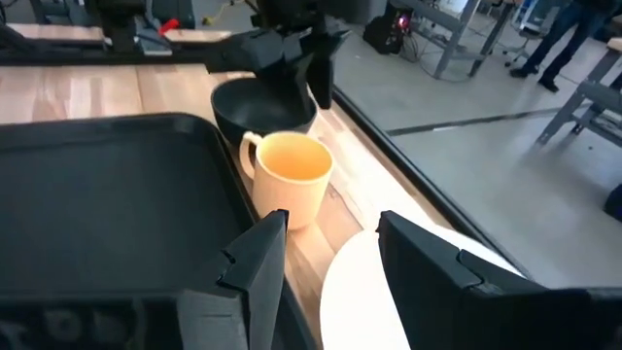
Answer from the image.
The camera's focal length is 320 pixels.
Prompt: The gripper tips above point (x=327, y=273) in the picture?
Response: Yes.

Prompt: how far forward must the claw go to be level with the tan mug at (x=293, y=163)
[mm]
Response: The tan mug at (x=293, y=163): 270 millimetres.

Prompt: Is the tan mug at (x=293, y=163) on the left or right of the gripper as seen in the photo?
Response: Left!

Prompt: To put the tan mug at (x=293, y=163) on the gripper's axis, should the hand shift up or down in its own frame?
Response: It's down in the gripper's frame.

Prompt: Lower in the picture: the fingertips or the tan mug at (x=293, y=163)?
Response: The fingertips are lower in the picture.

